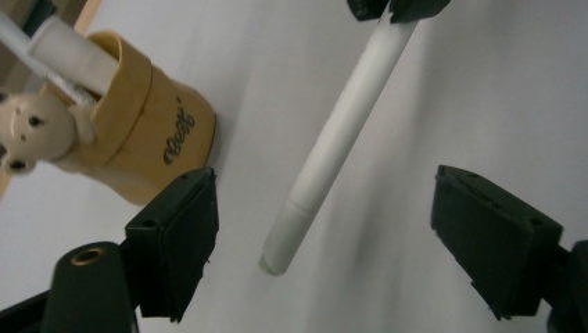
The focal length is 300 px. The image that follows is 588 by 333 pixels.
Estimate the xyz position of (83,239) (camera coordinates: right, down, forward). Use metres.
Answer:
(-0.164, 0.056, 0.233)

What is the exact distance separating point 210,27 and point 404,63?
17.4 cm

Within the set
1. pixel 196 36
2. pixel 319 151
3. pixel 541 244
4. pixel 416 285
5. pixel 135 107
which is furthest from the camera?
pixel 196 36

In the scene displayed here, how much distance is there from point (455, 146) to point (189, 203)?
12.5 cm

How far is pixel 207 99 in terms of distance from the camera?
0.228 meters

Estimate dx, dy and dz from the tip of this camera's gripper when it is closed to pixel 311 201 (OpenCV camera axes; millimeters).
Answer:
(-4, 5, -9)

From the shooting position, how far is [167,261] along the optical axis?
6.5 cm

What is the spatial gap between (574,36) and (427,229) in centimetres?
11.2

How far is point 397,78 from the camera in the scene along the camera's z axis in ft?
0.551

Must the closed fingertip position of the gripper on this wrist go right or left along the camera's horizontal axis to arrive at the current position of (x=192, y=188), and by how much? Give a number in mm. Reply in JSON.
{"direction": "left", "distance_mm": 37}

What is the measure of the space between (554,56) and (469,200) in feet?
0.376

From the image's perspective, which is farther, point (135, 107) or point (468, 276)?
point (135, 107)

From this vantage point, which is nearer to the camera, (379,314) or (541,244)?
(541,244)

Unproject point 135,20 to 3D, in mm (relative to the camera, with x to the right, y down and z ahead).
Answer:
(-171, -157, 321)

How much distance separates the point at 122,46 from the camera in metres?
0.151

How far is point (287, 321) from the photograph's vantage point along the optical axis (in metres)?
0.148

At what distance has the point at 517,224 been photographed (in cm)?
6.3

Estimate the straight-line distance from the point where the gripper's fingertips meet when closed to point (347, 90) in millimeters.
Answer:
36

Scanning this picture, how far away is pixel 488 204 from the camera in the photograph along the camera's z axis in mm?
71

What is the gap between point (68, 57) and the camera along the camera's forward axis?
15.4cm

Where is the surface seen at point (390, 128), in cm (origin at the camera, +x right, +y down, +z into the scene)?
(5.1, -2.0, 16.0)

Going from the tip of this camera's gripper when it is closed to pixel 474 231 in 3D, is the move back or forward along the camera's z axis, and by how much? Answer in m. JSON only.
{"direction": "back", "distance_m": 0.038}

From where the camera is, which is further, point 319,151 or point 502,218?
point 319,151

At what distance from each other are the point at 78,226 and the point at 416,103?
26.5 centimetres

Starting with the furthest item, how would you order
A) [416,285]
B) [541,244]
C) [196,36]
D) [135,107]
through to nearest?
1. [196,36]
2. [135,107]
3. [416,285]
4. [541,244]

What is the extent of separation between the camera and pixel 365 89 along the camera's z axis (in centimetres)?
10.3

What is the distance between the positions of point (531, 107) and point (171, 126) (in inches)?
7.13
